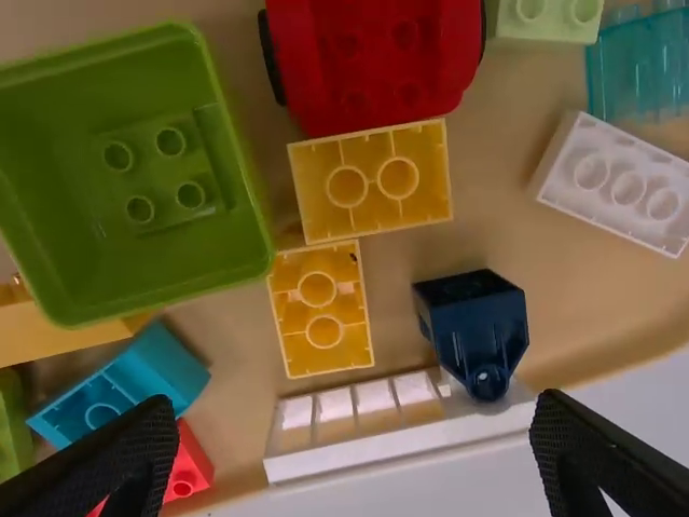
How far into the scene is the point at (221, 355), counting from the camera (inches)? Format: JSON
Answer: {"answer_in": 6.8}
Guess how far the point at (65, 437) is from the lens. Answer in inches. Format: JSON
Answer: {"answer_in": 6.1}
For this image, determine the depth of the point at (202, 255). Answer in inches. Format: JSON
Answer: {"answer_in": 5.2}
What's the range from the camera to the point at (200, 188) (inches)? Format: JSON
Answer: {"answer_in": 5.4}
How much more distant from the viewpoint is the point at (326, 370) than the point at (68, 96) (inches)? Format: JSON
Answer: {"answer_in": 1.4}
